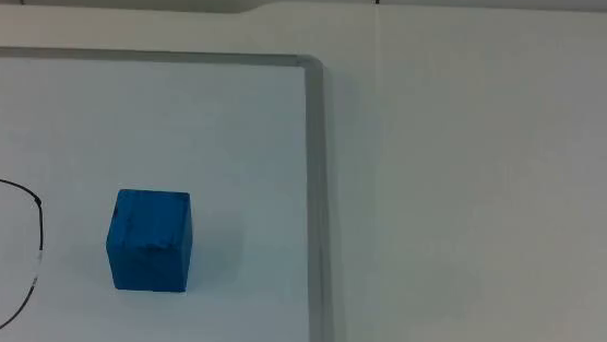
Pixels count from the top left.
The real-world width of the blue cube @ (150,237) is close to 5.7 cm.
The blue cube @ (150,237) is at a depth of 42.8 cm.
